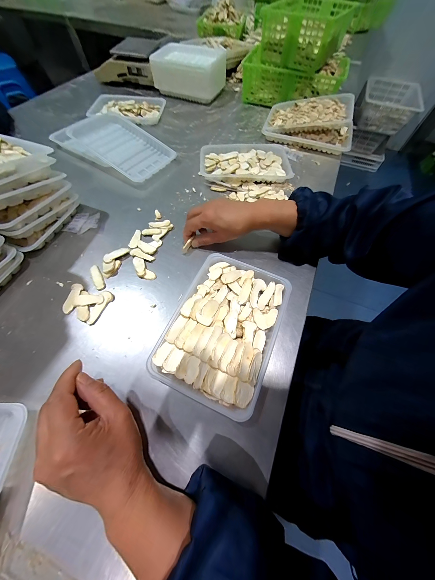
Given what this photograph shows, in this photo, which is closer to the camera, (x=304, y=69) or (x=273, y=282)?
(x=273, y=282)

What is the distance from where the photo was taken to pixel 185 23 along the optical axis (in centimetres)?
164.1

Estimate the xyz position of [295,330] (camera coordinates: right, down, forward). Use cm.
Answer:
(13.4, 7.0, 33.5)

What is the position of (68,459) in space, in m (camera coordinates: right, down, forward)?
(-0.122, 0.139, 0.160)

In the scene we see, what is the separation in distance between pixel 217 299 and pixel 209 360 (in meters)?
0.101

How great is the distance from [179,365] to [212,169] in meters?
0.492

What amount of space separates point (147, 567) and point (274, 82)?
43.65 inches

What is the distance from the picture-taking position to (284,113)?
60.5 centimetres

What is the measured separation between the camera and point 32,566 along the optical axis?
204mm

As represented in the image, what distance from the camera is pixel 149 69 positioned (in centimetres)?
74.5

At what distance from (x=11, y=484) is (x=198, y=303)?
1.037 feet

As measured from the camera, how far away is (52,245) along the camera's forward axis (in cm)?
40.8

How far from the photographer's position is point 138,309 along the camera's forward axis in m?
0.342

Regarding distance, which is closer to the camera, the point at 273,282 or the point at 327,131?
the point at 273,282

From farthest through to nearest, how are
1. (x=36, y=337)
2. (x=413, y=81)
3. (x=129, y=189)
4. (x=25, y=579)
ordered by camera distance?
(x=413, y=81), (x=129, y=189), (x=36, y=337), (x=25, y=579)

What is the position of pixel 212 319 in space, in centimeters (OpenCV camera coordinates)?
(-0.8, 4.7, 30.8)

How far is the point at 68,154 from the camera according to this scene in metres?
0.563

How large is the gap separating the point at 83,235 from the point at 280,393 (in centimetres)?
48.4

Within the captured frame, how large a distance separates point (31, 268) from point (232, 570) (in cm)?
51.5

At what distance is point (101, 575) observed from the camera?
211 mm

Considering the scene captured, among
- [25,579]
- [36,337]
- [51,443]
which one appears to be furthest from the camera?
[36,337]

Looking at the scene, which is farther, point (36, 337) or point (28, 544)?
point (36, 337)

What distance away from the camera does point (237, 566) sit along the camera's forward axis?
170 mm
